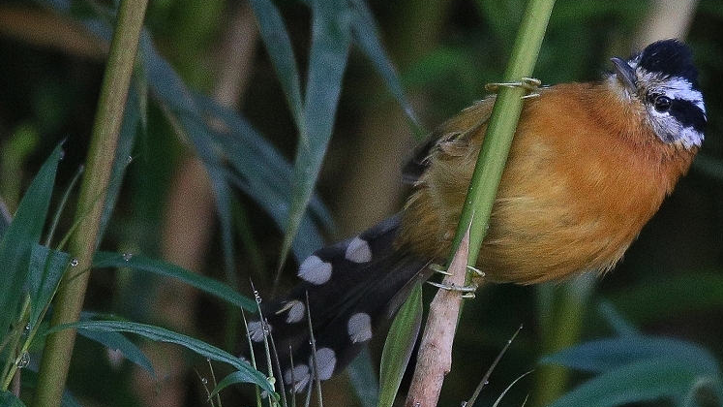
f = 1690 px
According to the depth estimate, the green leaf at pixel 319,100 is 42.1 cm from the camera.
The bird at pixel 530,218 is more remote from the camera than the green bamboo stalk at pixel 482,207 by 6.1 cm.
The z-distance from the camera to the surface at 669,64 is 45.0 cm.
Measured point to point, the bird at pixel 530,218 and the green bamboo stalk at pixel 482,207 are 6.2 cm apart.
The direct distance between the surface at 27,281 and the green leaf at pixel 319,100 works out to 8.4 cm.
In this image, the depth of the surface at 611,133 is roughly 45.6 cm.
